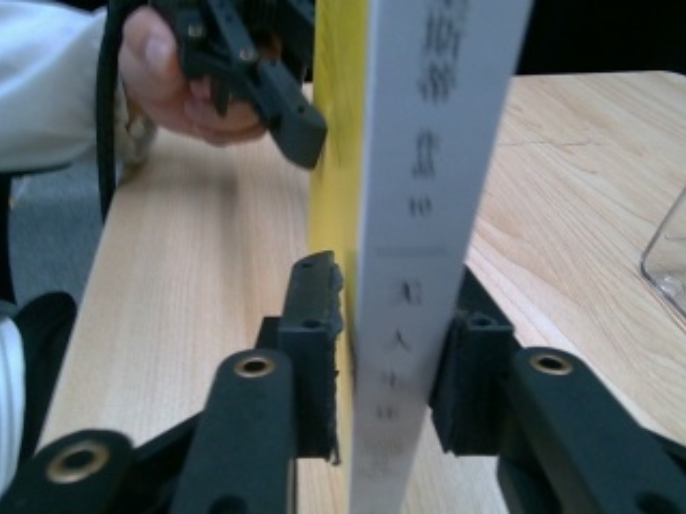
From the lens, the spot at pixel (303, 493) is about 170mm away.
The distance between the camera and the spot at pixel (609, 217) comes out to 315mm.
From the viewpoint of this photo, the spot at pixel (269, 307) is 242mm away.
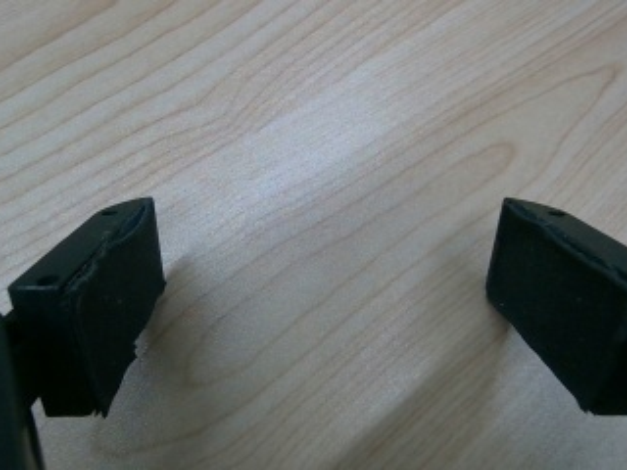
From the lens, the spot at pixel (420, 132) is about 121mm away.
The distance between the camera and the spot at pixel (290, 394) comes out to 92mm.
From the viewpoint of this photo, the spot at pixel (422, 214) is 111mm away.
